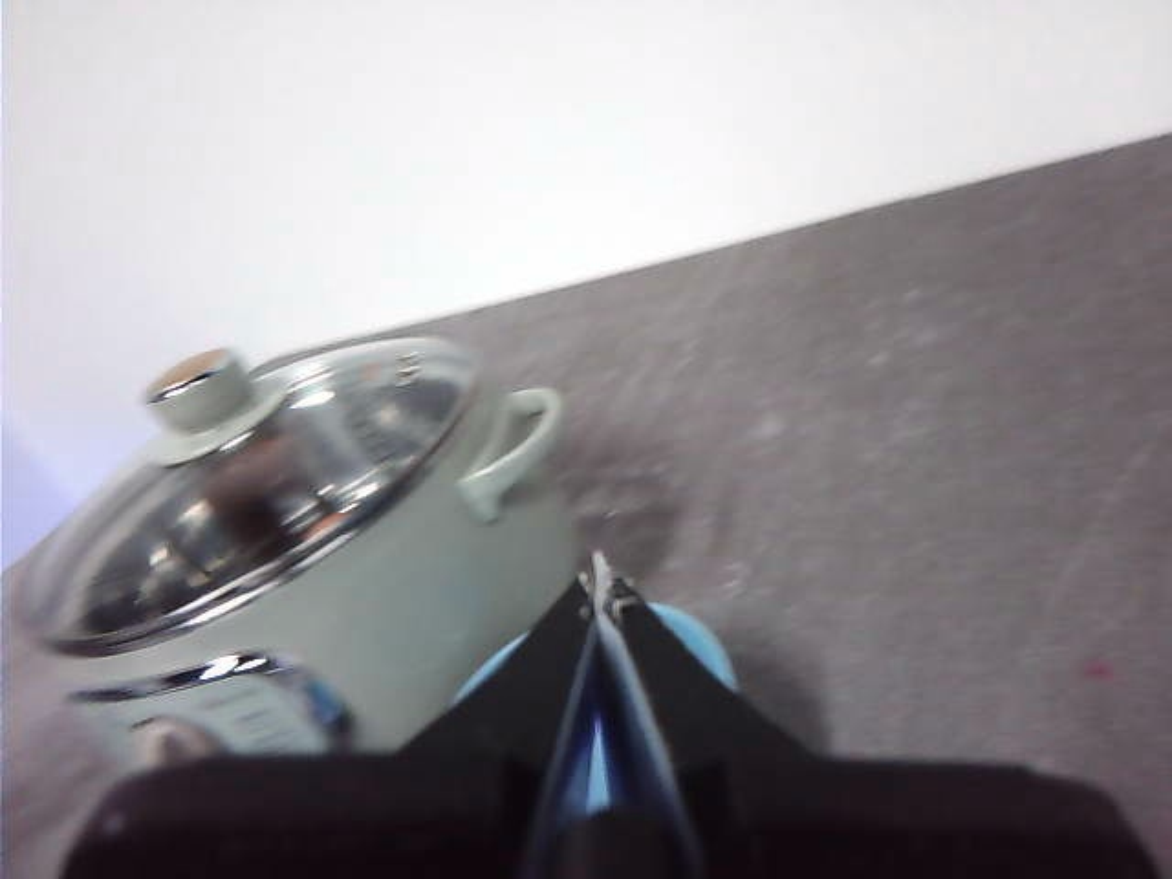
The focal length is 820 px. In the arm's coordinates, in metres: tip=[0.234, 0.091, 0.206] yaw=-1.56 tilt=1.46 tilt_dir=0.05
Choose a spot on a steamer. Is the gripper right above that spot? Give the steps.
Steamer: pixel (350, 570)
Where the gripper would land: below the image
Error right in the image: about -0.126 m
Error up in the image: about 0.151 m
Image right, in the arm's axes = (cos(yaw), sin(yaw)) = (cos(-1.56), sin(-1.56)) = (0.011, -1.000)
Image up, in the arm's axes = (-sin(yaw), cos(yaw)) = (1.000, 0.011)
Move = error right * image right + error up * image up = -0.126 * (0.011, -1.000) + 0.151 * (1.000, 0.011) = (0.150, 0.128) m
New position = tip + move = (0.234, 0.091) + (0.150, 0.128) = (0.384, 0.219) m
Distance to move = sqrt(0.150^2 + 0.128^2) = 0.197 m
Lined up (within 0.02 m)? 0.197 >= 0.02, so no
